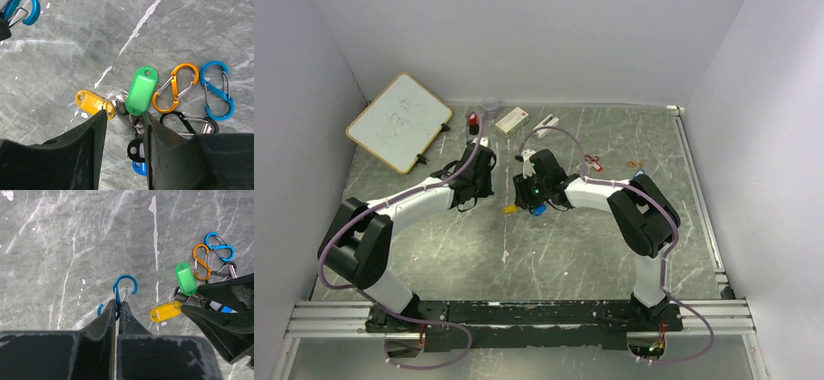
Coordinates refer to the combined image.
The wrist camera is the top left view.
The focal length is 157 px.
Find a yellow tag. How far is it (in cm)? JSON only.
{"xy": [90, 102], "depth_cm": 16.7}
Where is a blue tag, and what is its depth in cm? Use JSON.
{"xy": [139, 168], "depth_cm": 16.1}
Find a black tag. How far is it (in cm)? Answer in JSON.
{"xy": [135, 149], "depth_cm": 14.7}
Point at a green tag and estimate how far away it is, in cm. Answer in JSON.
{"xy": [141, 91], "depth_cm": 14.9}
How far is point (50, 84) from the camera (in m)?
0.18
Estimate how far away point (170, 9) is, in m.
0.14
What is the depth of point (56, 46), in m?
0.17
